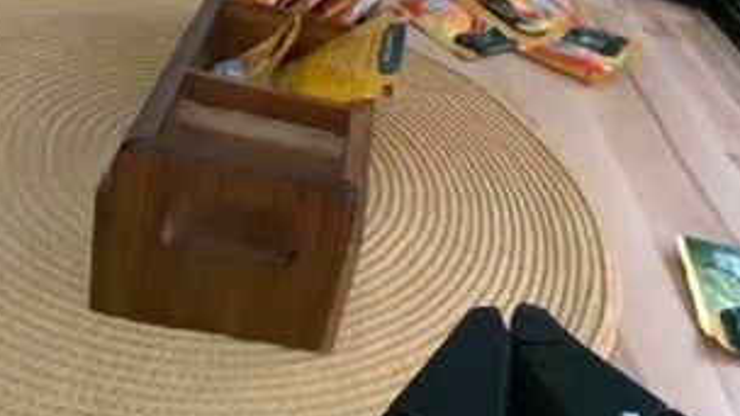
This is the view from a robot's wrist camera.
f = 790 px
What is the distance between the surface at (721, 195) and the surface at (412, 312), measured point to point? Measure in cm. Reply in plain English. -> It's about 23.7 cm.
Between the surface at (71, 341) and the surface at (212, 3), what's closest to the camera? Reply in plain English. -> The surface at (71, 341) is closer.
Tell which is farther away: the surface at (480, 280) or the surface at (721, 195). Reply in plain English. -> The surface at (721, 195) is the more distant one.
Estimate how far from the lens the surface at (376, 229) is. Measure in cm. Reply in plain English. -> Depth: 32.9 cm.
